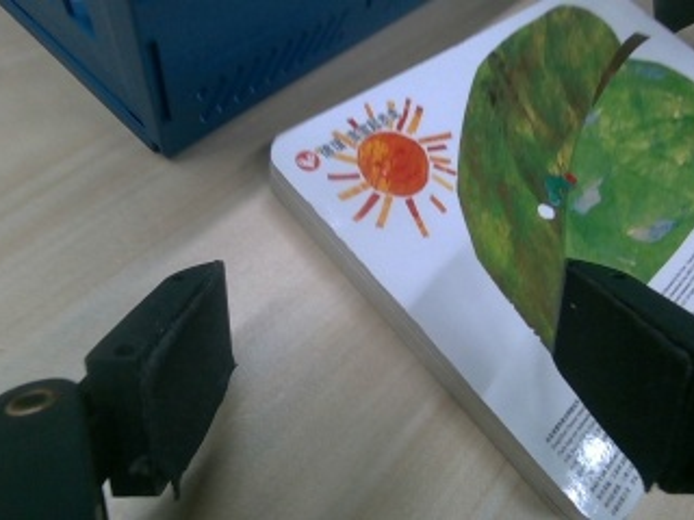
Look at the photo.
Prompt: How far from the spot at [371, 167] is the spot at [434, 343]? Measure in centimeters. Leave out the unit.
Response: 5.3

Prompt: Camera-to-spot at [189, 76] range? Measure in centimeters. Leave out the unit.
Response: 11.9

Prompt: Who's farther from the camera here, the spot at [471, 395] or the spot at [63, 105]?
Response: spot at [63, 105]

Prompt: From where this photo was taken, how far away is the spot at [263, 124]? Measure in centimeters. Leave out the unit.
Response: 15.1

